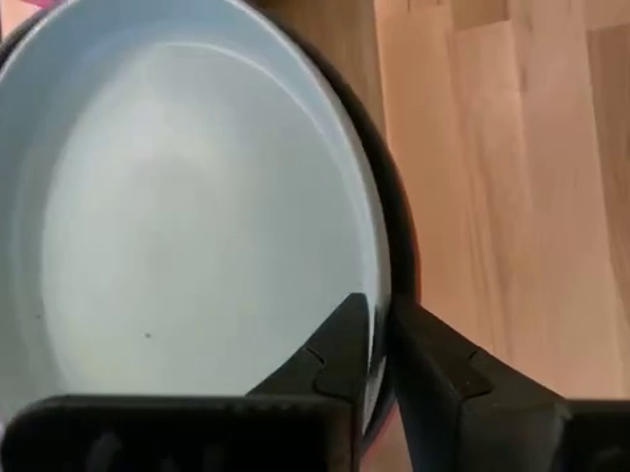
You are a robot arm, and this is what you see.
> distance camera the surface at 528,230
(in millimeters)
280
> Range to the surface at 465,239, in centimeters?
29.5
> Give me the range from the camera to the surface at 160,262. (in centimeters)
16.7
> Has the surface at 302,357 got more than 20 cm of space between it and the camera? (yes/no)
no
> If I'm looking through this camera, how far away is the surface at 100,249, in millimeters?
178
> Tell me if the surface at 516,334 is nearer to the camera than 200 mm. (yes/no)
no
